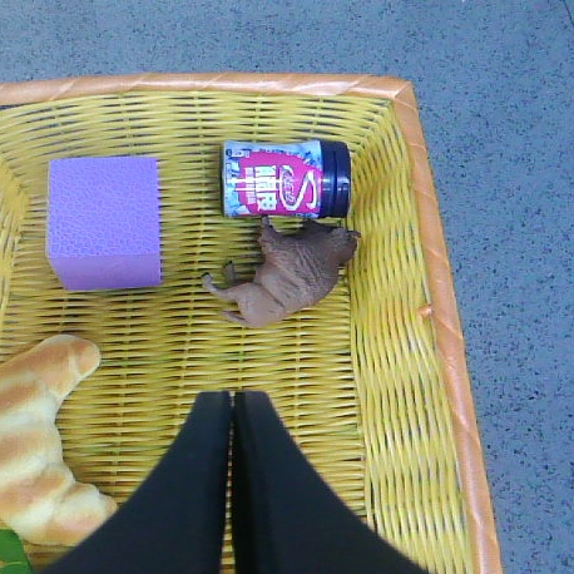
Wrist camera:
1. If y grows downward from the top of the photo, does the purple block at pixel x=103, y=222 have a smaller y than the croissant at pixel x=23, y=481?
yes
2. To set a cup down as far from the purple block at pixel x=103, y=222 as possible, which side of the image should it go on, left or right?
right
3. To push the croissant at pixel x=23, y=481 off the nearer of the photo's left and right edges, which side of it do I poke, left or right?
right
